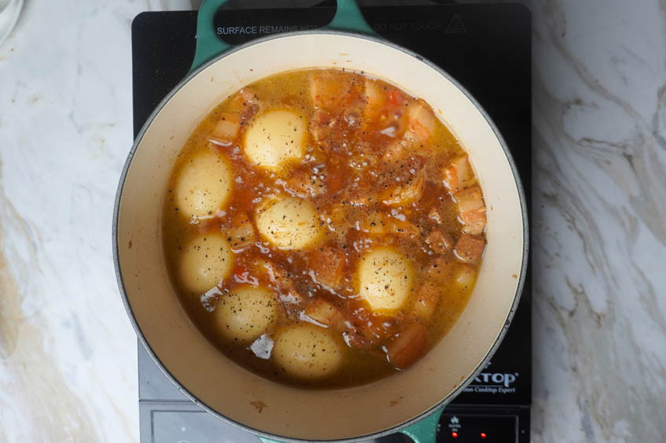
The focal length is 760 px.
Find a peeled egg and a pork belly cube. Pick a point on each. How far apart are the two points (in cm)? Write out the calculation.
Peeled egg: pixel (306, 351), depth ≈ 52.7 cm
Pork belly cube: pixel (471, 210), depth ≈ 52.5 cm
Offset in the image plane ≈ 15.0 cm
Depth offset = 52.7 − 52.5 = 0.2 cm
Total distance = √(offset in the image plane² + depth offset²) = √(15.0² + 0.2²) = 15.0 cm
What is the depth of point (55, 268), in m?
0.59
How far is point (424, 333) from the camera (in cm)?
53.1
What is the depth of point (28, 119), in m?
0.59
